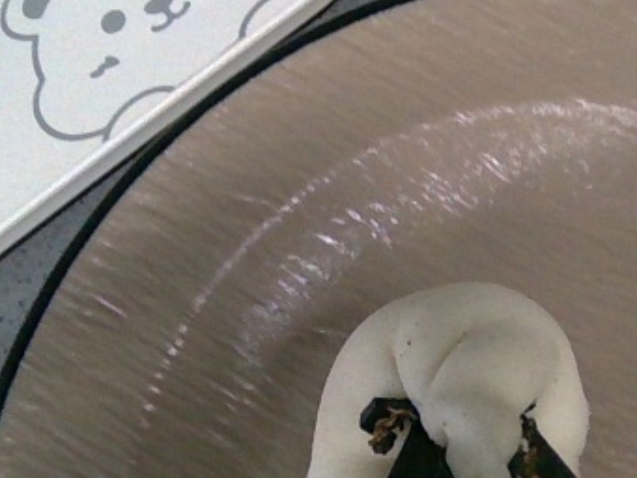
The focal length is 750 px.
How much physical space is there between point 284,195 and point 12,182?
12.4 cm

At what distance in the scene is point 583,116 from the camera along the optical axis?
0.158 m

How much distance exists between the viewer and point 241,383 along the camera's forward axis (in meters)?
0.164

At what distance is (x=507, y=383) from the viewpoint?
0.085m

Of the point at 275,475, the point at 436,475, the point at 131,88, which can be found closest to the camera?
the point at 436,475

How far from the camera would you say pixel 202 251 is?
0.555 feet

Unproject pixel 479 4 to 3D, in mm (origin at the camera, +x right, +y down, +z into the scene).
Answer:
(35, -51, 161)

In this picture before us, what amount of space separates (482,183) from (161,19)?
14.7cm

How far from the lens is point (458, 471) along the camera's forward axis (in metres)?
0.078

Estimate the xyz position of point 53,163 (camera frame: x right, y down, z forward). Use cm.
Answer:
(-8.5, -2.4, 25.1)

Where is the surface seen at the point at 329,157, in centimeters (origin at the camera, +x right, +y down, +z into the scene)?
(0.3, -1.8, 17.1)

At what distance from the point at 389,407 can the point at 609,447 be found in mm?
68

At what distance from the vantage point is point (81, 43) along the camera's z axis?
10.71 inches

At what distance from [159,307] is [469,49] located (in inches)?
3.47

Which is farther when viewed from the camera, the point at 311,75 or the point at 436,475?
the point at 311,75

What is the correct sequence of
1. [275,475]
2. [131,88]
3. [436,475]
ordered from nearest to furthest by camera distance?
[436,475] → [275,475] → [131,88]

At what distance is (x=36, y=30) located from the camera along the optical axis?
0.931 ft

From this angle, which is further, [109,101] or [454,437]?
[109,101]

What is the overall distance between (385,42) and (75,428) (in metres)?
0.106

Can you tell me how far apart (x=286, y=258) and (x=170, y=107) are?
0.088 m

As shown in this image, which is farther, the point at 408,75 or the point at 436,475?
the point at 408,75

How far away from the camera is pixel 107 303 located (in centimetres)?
16.5

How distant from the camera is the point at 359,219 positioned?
6.67 inches
